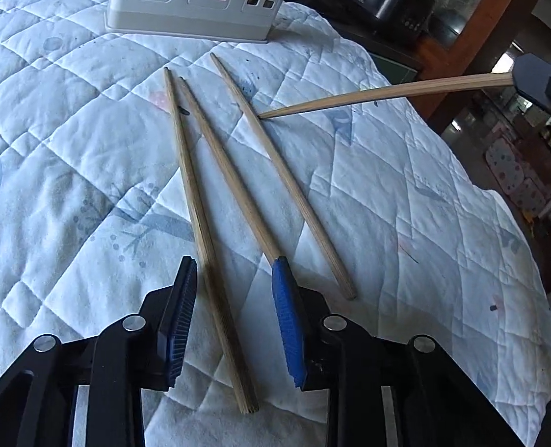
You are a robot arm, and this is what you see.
The picture puts the spot at pixel x=1, y=253 at a depth of 94 millimeters.
The spot at pixel x=393, y=27 is at a depth of 774 millimeters.
In this photo, of the spot at pixel x=361, y=199 and the spot at pixel x=375, y=40, the one closer to the camera is the spot at pixel x=361, y=199.
The distance from the camera to the spot at pixel x=0, y=65 is 138 millimeters.
In this image, the depth of the spot at pixel x=333, y=253 is roughly 176 millimeters.
The picture puts the spot at pixel x=152, y=161 at a depth of 159 millimeters.
